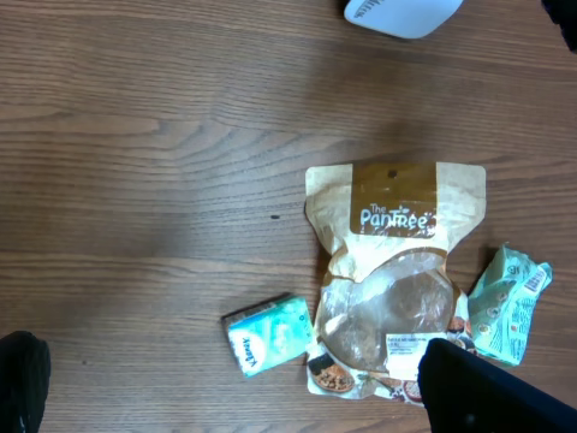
Question: Tell me how far the end effector's fingertips are from the teal packet at (512, 283).
a. 22.6 cm
b. 41.6 cm
Answer: b. 41.6 cm

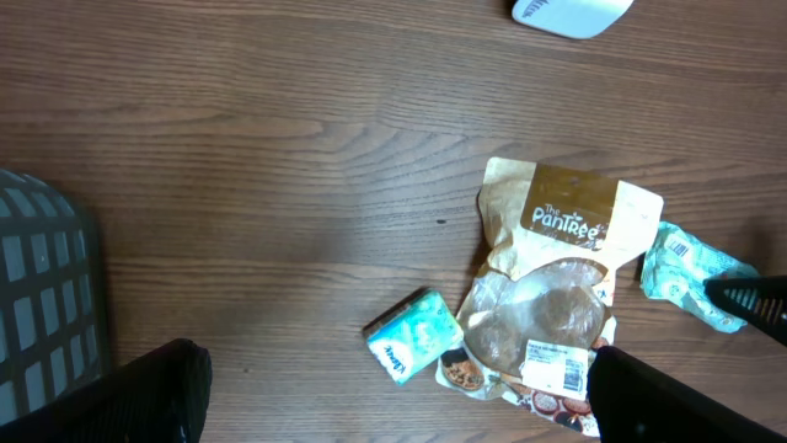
Question: Tell me how far the end effector's fingertips are from the grey gridded bin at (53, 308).
a. 43.5 cm
b. 24.5 cm
Answer: b. 24.5 cm

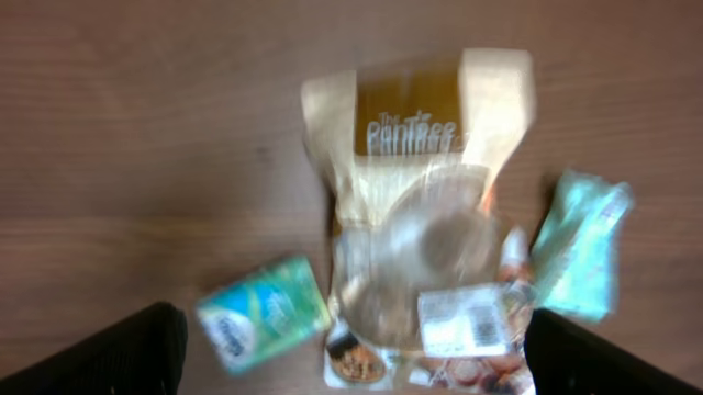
Question: Tell me how far the end effector's fingertips are from the teal packet at (265, 314).
a. 14.7 cm
b. 29.6 cm
Answer: a. 14.7 cm

